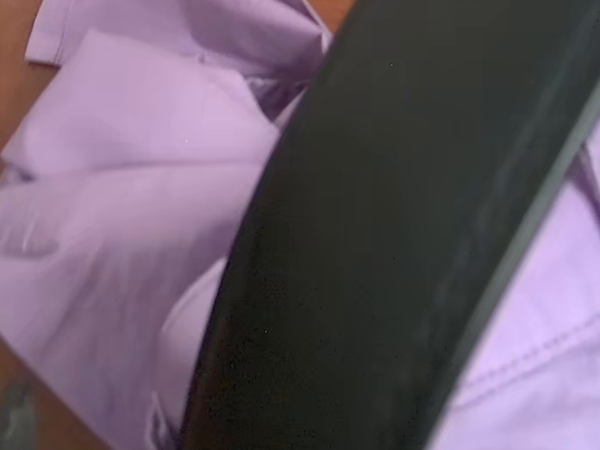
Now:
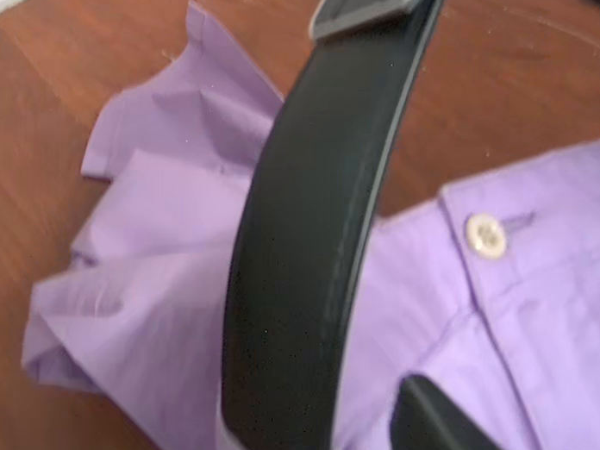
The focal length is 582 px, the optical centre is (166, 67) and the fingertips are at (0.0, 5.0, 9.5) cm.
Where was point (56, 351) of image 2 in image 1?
out of view
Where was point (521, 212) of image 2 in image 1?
out of view
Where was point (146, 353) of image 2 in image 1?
[89, 314]
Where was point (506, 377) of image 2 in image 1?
out of view
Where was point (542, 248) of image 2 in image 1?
out of view
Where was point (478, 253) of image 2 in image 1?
out of view
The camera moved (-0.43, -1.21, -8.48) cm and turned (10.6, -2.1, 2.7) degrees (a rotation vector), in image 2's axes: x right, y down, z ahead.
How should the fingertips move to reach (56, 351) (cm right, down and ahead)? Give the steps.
Match in image 1: out of view, so can't triangulate
Estimated depth ≈ 26.6 cm
Right of the camera ≈ -5.0 cm
Down from the camera ≈ 12.1 cm
From the fingertips = (right, down, depth) − fingertips = (-5.0, 12.1, 26.6) − (0.0, 5.0, 9.5) = (-5.0, 7.1, 17.1) cm
Between the fingers? no
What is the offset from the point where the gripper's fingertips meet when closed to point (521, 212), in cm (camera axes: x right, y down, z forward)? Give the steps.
Match in image 1: out of view, so can't triangulate
Estimated depth ≈ 19.6 cm
Right of the camera ≈ 12.0 cm
Down from the camera ≈ 4.6 cm
From the fingertips = (right, down, depth) − fingertips = (12.0, 4.6, 19.6) − (0.0, 5.0, 9.5) = (12.0, -0.4, 10.1) cm
Between the fingers? no
